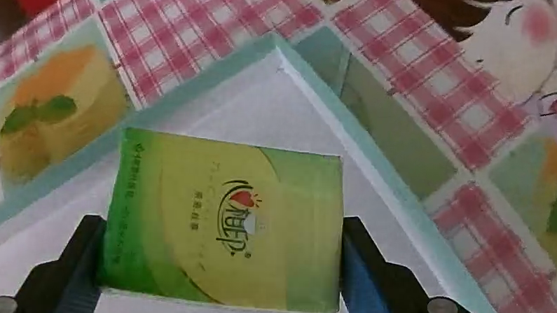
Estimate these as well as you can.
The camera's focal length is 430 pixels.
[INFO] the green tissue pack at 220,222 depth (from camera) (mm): 106
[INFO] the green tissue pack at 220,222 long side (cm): 6
